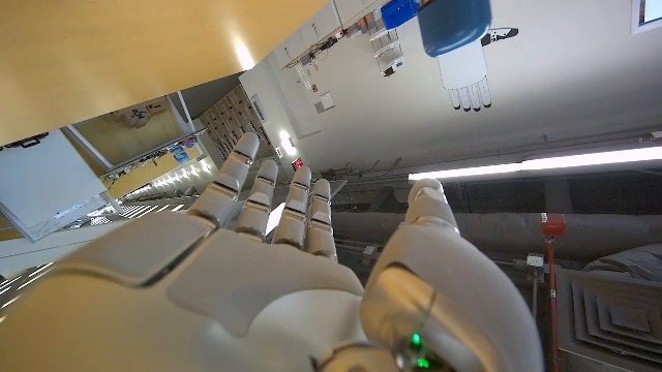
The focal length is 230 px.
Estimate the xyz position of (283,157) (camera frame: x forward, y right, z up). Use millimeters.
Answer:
(5374, -1007, 739)

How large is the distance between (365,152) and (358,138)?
277mm

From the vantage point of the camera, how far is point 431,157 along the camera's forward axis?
3893mm

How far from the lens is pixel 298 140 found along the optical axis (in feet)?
16.612

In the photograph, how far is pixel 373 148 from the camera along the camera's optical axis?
430.2 cm

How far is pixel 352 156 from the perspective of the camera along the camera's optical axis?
460.2 cm

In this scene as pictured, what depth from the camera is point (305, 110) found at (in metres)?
4.645

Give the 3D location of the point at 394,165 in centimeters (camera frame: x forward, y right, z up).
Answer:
(426.6, 126.2, 44.4)

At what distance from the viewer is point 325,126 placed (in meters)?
4.599

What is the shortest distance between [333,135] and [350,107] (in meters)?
0.639

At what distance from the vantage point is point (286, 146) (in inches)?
205.23

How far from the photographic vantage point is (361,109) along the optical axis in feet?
13.399

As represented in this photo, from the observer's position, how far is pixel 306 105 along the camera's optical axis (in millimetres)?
4589

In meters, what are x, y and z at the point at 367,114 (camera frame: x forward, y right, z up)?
(4.075, 0.727, 1.275)
